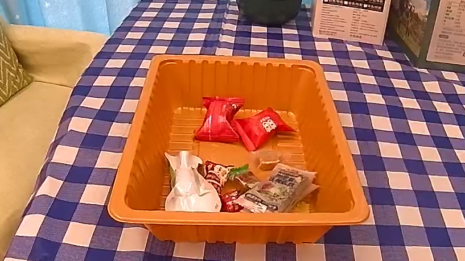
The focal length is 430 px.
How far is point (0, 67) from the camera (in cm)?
110.2
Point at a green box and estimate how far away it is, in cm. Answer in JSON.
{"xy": [445, 1], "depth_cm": 58.7}
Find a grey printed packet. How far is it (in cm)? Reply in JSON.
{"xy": [278, 189], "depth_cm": 40.2}
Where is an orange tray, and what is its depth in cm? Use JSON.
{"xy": [158, 115], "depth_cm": 47.5}
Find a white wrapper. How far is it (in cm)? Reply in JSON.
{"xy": [189, 186], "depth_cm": 40.3}
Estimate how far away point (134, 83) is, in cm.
59.0
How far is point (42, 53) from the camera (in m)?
1.176
